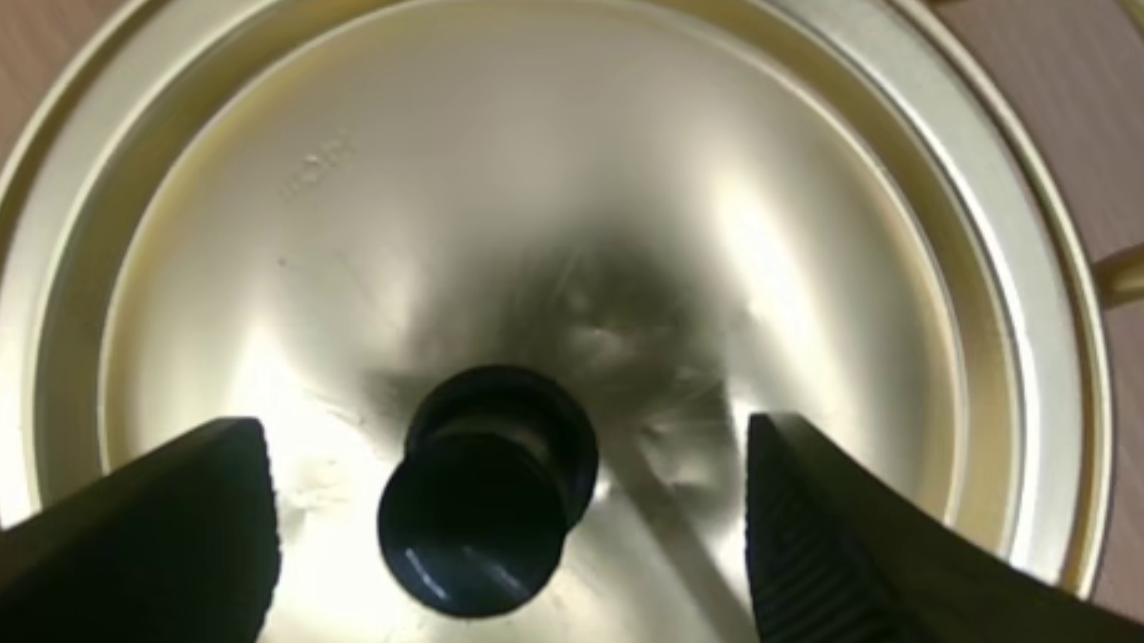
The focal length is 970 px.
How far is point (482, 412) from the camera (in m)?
0.129
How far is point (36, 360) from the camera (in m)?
0.143
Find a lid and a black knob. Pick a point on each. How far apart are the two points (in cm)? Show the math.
Lid: pixel (576, 120), depth ≈ 14.5 cm
Black knob: pixel (487, 494), depth ≈ 11.5 cm
Gap in the image plane ≈ 4.8 cm
Depth gap = 14.5 - 11.5 = 3.0 cm
Straight-line distance = √(gap in the image plane² + depth gap²) = √(4.8² + 3.0²) = 5.7 cm
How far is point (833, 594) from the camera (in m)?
0.088
